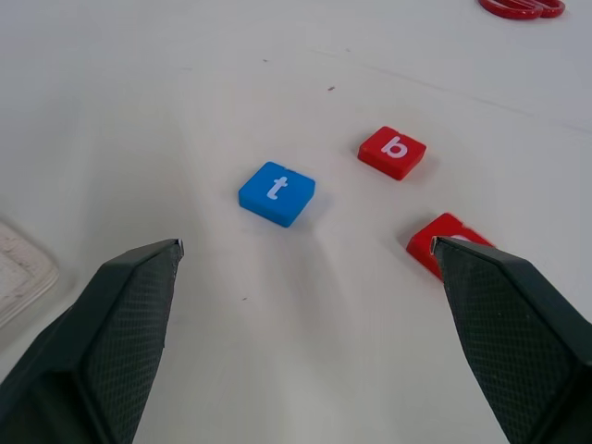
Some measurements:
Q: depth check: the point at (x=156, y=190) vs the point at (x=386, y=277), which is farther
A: point at (x=156, y=190)
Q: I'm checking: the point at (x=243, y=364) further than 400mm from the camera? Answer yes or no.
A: No.
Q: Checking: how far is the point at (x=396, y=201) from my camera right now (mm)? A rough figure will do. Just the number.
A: 206
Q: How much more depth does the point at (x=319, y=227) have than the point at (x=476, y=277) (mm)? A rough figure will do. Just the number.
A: 113
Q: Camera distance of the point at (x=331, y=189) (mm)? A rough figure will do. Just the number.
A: 211
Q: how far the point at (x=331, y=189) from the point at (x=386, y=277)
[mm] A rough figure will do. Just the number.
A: 62
